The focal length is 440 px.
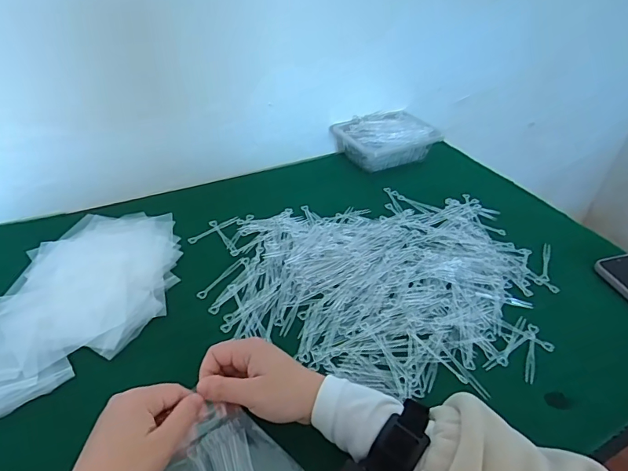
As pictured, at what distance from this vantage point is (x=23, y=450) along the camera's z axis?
397mm

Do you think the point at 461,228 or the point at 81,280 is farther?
the point at 461,228

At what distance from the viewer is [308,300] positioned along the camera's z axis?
54.1cm

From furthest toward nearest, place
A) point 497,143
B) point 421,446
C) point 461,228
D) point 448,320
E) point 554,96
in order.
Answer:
1. point 497,143
2. point 554,96
3. point 461,228
4. point 448,320
5. point 421,446

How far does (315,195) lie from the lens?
0.72 meters

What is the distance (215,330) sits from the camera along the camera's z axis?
0.50m

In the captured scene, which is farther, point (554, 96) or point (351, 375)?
point (554, 96)

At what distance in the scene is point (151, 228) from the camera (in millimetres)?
602

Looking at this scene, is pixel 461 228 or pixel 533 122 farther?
pixel 533 122

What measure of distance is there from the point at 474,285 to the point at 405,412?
0.25 metres

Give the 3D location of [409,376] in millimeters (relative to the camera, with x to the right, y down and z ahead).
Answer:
(100, 148, 463)

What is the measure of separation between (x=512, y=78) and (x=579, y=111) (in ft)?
0.68

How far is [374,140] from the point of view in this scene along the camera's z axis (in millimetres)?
759

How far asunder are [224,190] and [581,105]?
97.2cm

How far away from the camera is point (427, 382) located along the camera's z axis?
0.46 metres

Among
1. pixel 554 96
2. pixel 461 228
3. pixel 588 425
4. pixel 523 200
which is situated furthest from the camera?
pixel 554 96

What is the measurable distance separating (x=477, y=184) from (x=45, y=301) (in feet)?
2.17

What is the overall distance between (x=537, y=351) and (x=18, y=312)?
22.98 inches

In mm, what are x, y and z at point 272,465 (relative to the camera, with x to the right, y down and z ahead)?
(-36, 198, 380)

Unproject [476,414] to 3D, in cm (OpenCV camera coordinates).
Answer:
(13.2, 14.5, 35.9)

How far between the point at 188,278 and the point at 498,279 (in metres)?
0.40

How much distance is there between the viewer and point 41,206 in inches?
26.70

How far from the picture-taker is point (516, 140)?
1232 mm
